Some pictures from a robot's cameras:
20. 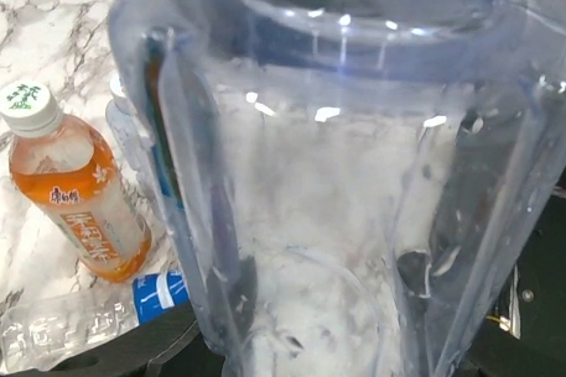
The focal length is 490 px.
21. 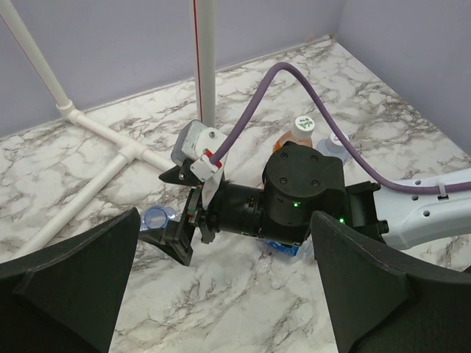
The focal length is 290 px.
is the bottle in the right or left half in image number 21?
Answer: Right.
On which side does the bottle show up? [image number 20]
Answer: Left.
